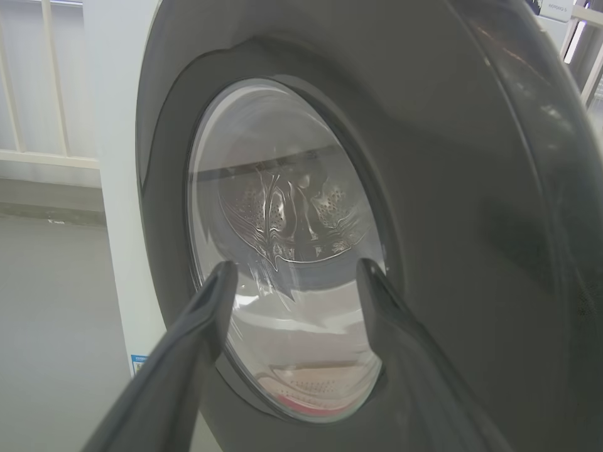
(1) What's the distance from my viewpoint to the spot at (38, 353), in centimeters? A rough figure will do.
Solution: about 68 cm
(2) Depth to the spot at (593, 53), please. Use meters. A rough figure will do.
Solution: about 1.21 m
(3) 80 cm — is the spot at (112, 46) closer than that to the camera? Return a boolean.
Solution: true
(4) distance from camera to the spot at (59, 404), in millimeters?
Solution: about 579 mm
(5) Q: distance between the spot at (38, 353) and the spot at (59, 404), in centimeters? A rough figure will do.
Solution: about 17 cm
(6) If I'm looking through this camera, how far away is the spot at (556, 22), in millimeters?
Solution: about 376 mm
